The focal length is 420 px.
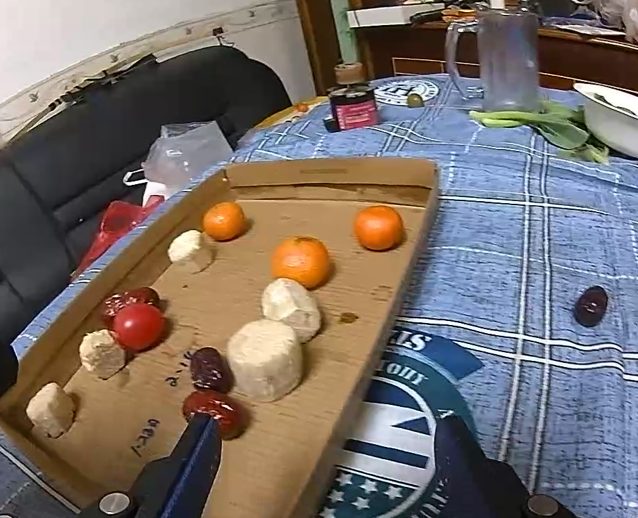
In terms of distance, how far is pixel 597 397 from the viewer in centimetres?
15.7

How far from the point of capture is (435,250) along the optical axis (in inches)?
10.79

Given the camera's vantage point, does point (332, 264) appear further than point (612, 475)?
Yes

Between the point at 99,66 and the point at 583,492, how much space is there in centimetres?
148.7

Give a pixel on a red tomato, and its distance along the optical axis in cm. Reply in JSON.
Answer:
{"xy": [137, 326], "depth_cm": 23.5}

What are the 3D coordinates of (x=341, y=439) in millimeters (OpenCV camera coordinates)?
(9, 74, 159)

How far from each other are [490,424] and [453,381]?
30 millimetres

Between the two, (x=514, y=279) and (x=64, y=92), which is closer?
(x=514, y=279)

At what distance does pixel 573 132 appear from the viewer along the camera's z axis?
38.7 cm

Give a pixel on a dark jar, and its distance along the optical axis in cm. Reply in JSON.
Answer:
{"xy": [353, 108], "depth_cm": 48.4}

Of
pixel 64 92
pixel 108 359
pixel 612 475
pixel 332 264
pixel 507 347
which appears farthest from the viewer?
pixel 64 92

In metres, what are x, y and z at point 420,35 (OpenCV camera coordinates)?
(0.287, -0.661, 1.066)

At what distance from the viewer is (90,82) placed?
42.99 inches

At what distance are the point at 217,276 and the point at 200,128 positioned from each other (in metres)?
0.694

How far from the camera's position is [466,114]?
0.513m

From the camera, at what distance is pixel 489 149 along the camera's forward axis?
40.3 cm

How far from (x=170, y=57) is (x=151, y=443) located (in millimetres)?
1418

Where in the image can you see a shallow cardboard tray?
(400,279)

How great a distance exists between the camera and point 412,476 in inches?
6.00

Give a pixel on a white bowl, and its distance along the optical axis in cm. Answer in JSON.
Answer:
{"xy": [637, 121], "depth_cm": 31.3}

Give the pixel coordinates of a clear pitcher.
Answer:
[508,62]

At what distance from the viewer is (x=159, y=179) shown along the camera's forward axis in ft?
2.672
